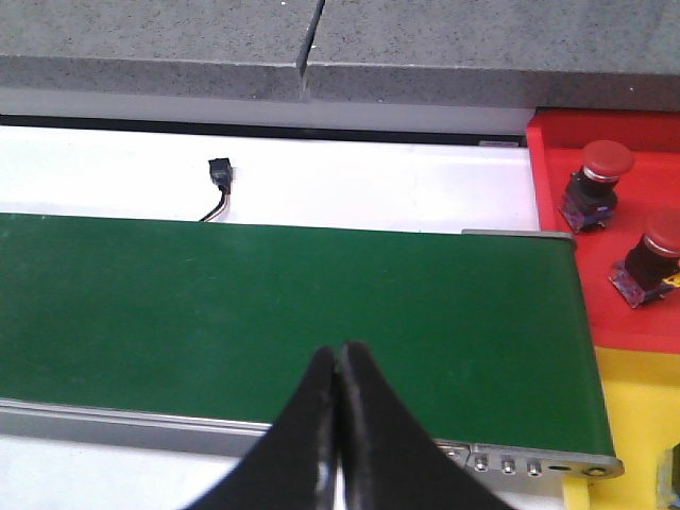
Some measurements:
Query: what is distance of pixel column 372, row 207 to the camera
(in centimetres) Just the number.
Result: 49.2
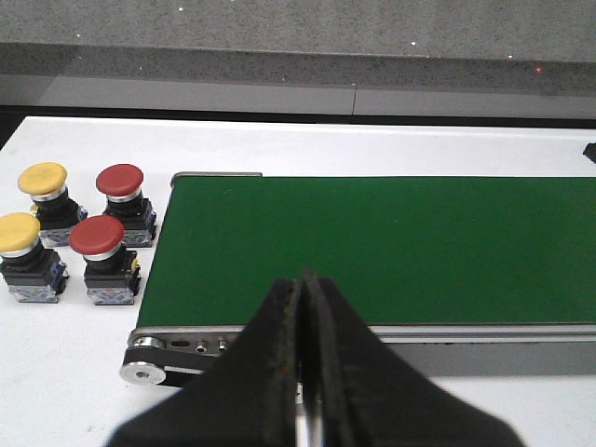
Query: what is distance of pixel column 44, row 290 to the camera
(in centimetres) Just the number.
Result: 36.8
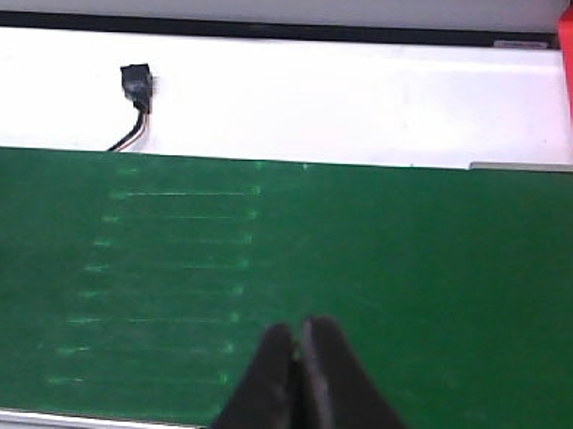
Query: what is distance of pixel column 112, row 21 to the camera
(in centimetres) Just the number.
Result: 56.9
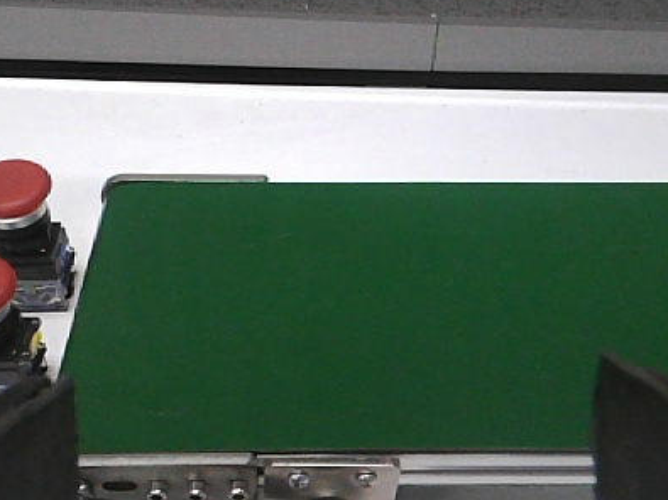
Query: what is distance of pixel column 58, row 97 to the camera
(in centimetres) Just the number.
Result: 56.3
